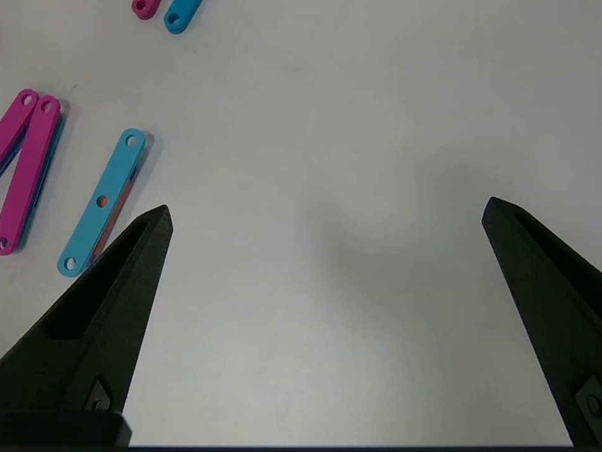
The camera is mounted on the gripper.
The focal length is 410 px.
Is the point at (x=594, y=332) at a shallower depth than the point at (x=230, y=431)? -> Yep.
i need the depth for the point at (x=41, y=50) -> 34.6 cm.
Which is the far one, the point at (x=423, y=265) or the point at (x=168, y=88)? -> The point at (x=168, y=88).
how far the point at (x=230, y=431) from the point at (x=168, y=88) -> 25.7 cm.
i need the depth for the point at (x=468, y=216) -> 27.4 cm.
